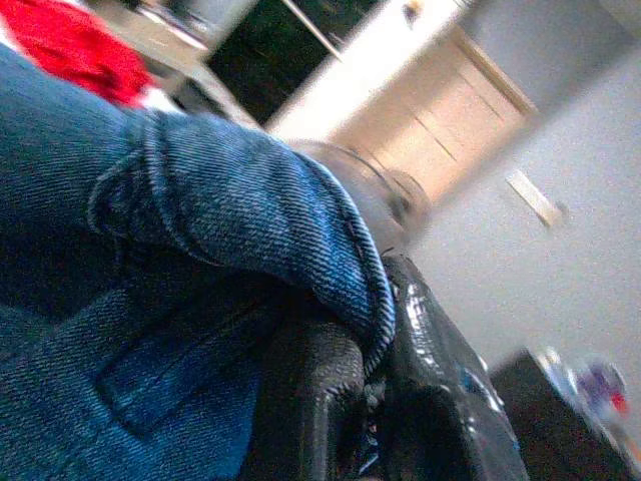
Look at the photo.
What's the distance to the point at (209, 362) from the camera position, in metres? 0.089
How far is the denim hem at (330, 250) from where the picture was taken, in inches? 2.6
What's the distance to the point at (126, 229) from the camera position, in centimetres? 7.8
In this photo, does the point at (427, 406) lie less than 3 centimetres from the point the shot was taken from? no
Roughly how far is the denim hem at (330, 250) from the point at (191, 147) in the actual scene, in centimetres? 3.5
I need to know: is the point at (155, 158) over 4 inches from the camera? no
